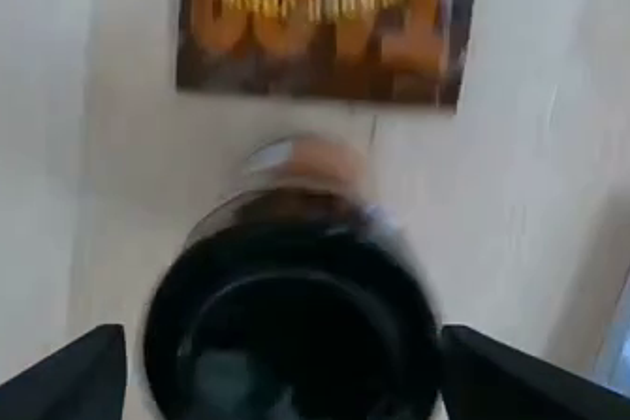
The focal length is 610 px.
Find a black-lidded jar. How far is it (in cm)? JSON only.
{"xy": [294, 324], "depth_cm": 9.9}
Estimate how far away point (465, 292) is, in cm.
18.5
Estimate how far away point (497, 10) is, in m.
0.16
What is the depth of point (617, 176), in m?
0.17
